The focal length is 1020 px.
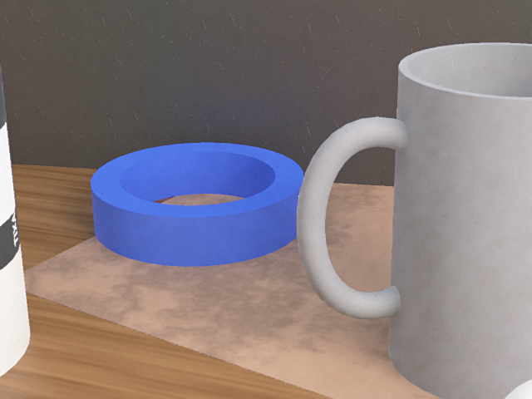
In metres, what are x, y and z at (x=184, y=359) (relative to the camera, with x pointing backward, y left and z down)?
(-0.383, 0.031, 0.060)

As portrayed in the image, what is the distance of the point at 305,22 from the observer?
52.4 cm

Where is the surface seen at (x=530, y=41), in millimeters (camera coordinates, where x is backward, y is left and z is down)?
(-505, -132, -79)

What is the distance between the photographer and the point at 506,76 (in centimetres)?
38.0

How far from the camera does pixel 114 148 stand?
1.875 ft

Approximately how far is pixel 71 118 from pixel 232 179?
0.105 m

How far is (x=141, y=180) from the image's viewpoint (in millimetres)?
521

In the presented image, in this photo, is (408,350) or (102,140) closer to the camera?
(408,350)

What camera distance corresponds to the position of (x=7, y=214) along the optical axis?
36.5 centimetres

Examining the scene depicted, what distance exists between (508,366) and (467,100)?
3.66 inches

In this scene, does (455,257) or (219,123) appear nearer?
(455,257)

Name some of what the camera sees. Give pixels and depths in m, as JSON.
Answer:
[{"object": "mug", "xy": [445, 220], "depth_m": 0.332}]

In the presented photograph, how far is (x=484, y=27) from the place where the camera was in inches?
19.97

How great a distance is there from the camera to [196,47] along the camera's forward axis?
1.773ft

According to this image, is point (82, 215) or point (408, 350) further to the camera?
point (82, 215)

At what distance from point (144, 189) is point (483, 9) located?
19.4cm

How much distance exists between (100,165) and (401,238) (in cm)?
26.5

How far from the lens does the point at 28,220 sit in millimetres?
510
